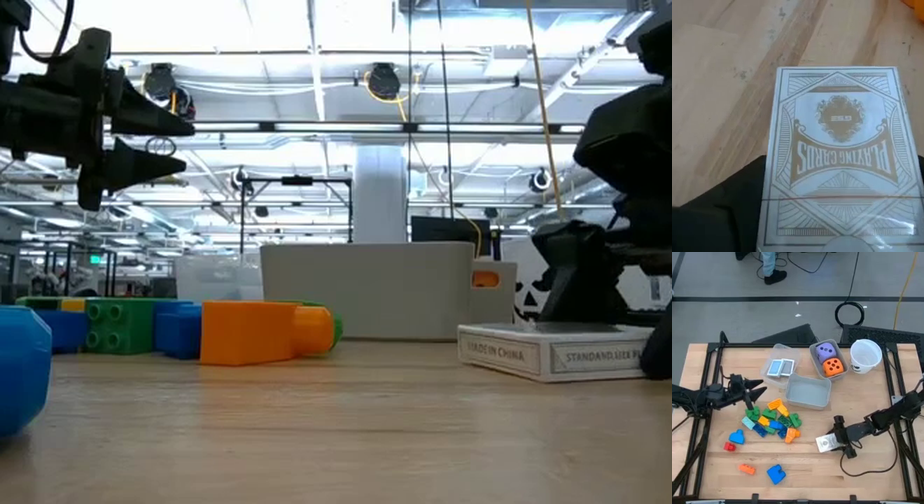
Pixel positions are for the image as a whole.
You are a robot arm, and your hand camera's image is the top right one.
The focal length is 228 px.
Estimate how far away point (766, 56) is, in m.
0.143
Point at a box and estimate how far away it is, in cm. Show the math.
Position in the image: (838, 140)
Edge pixels: (767, 159), (917, 158)
Size in pixels = √((917 − 767)² + (159 − 158)²) = 150 px
True size ≈ 6.3 cm
Distance = focal length × true size ÷ size in pixels = 228 × 6.3 ÷ 150 = 9.6 cm
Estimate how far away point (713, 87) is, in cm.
13.1
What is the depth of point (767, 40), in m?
0.150
